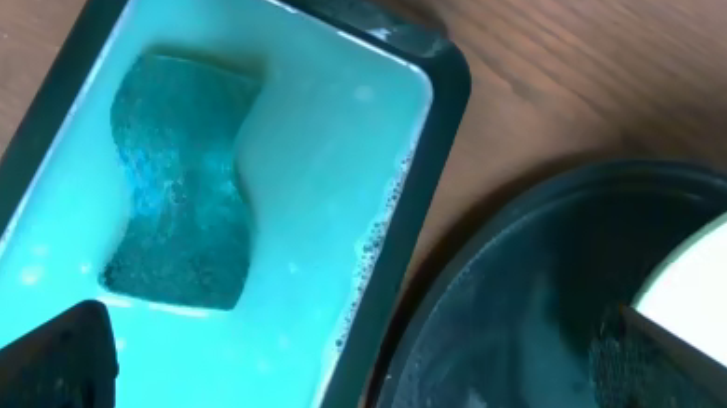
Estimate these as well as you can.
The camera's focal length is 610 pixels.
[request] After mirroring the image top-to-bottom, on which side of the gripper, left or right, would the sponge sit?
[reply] left
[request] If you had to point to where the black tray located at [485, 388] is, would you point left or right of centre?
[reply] right
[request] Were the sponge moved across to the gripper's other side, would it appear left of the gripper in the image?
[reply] no
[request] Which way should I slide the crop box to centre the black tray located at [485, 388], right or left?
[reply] right
